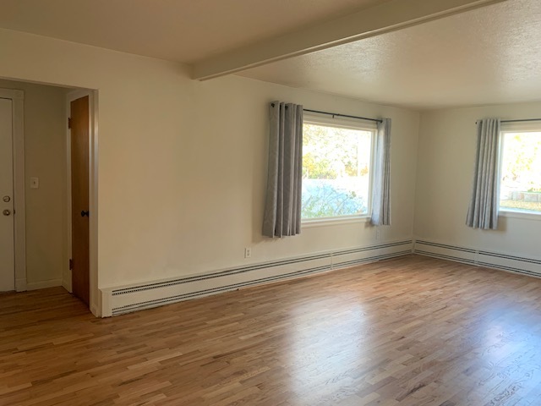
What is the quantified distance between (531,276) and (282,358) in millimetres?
4436

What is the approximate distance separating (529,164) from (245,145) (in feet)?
13.3

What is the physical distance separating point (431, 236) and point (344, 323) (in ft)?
12.3

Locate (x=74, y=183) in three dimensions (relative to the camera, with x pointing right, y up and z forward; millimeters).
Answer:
(-2025, 197, 4426)

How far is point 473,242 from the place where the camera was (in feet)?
21.4

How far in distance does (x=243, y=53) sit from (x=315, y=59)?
633mm

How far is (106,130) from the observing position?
12.4ft

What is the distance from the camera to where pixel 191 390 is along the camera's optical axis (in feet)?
8.76

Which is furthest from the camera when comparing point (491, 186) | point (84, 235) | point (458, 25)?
point (491, 186)

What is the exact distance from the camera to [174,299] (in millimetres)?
4316

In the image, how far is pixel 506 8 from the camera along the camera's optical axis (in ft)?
8.20

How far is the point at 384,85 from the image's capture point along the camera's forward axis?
486 centimetres

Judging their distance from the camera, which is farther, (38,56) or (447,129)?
(447,129)

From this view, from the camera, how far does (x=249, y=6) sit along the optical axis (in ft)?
8.53

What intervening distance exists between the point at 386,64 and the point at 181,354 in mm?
2983

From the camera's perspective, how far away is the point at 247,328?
12.2ft

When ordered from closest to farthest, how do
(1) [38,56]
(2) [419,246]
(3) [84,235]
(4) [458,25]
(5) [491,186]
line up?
1. (4) [458,25]
2. (1) [38,56]
3. (3) [84,235]
4. (5) [491,186]
5. (2) [419,246]

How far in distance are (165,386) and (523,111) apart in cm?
576

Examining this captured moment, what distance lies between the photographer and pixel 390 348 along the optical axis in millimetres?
3383

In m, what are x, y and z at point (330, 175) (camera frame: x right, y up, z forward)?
(0.82, 0.38, 5.88)

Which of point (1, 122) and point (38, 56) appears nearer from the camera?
point (38, 56)

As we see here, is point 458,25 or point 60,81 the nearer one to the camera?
point 458,25

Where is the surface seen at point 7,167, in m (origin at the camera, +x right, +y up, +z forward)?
(-2.72, 0.37, 4.41)
